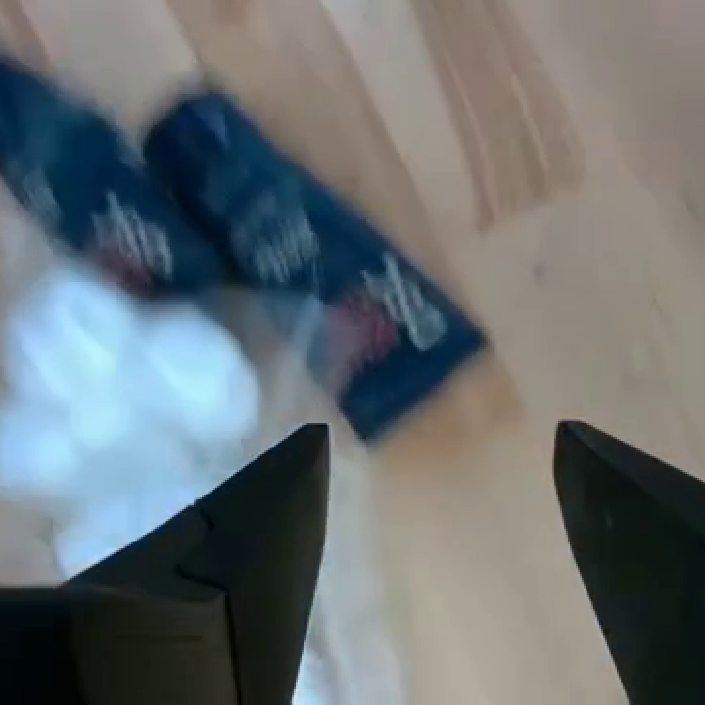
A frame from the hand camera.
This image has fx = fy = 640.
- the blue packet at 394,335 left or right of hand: left
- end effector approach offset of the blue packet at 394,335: 7 centimetres
